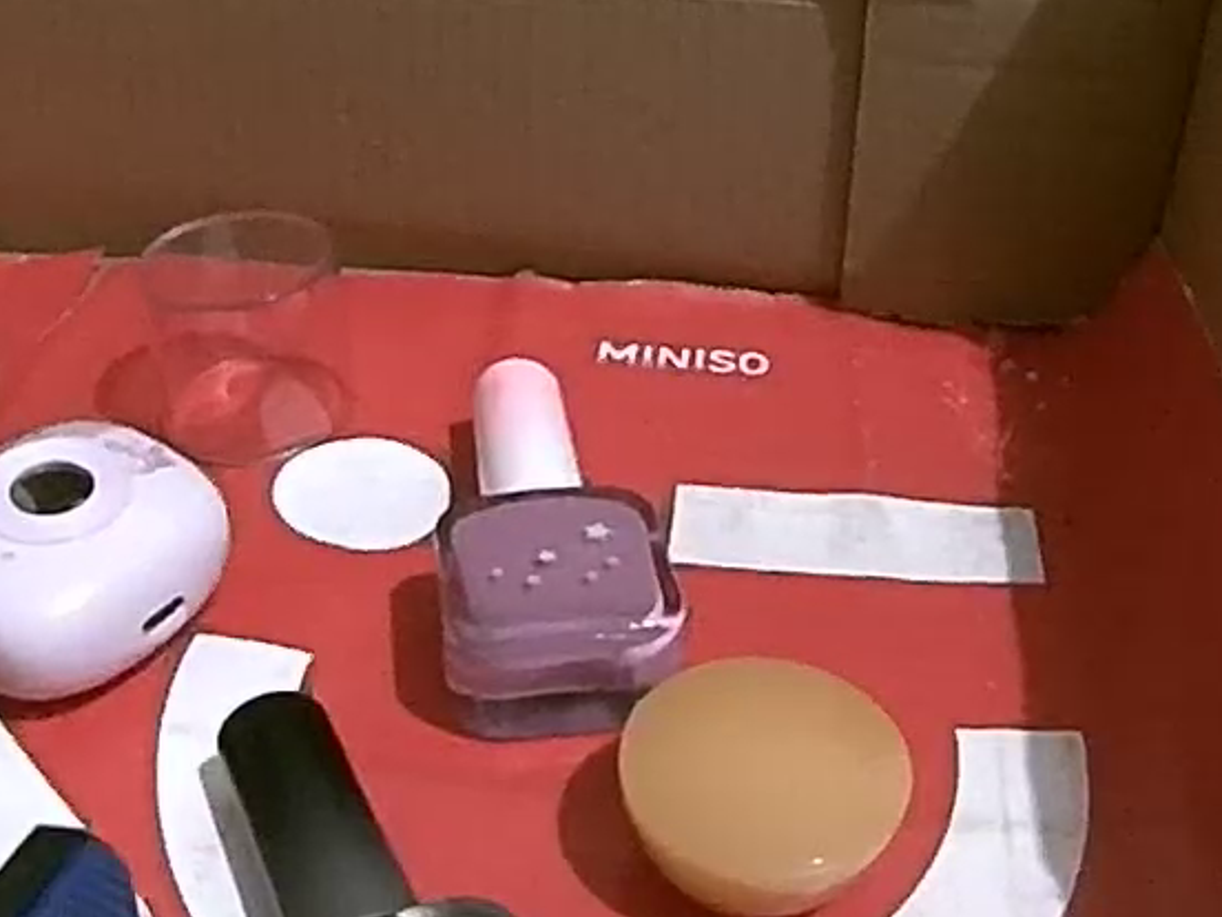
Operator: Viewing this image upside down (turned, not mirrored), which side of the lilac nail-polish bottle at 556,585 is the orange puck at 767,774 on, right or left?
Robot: Left.
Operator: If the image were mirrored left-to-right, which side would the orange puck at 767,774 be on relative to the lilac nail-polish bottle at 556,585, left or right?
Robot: Left.
